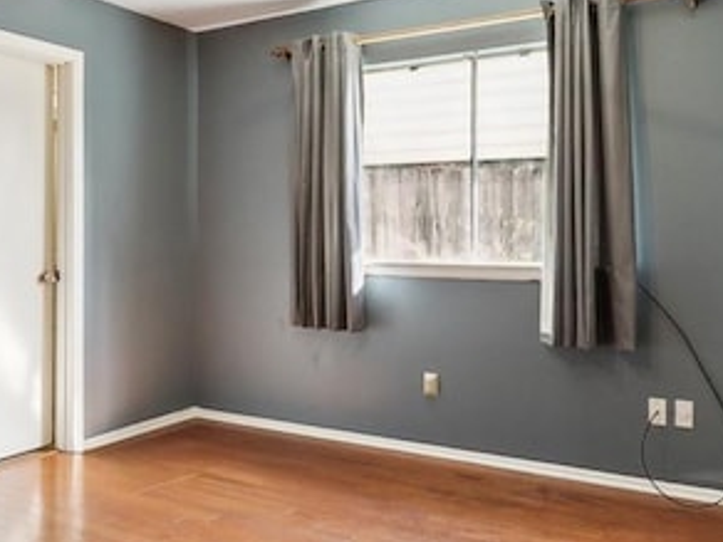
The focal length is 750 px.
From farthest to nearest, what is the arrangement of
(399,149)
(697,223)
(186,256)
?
(186,256) > (399,149) > (697,223)

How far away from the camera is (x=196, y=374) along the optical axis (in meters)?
4.88

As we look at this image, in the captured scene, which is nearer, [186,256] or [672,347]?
[672,347]

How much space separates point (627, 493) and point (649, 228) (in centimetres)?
119

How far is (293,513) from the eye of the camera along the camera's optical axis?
3.19m

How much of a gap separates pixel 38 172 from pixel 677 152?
324 cm

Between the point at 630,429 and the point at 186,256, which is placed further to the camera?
the point at 186,256

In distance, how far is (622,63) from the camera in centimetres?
334

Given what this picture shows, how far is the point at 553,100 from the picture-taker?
3.48 meters

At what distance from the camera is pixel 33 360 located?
4090 mm

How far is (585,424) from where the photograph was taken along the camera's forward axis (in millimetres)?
3561

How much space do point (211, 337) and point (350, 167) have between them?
1532 mm

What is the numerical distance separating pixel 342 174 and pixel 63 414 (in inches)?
79.8

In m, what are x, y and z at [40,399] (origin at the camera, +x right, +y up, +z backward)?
(-1.76, -0.70, -4.15)

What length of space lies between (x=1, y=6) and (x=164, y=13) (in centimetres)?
101

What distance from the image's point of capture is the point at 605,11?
131 inches

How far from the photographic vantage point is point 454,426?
3937mm

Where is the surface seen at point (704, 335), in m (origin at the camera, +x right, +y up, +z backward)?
(1.49, -0.28, -3.28)

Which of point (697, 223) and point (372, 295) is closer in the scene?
point (697, 223)

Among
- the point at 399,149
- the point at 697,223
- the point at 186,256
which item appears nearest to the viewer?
the point at 697,223

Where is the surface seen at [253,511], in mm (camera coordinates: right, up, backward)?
(-455, -1015, -3217)

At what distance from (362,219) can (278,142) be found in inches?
30.6

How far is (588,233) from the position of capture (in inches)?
132
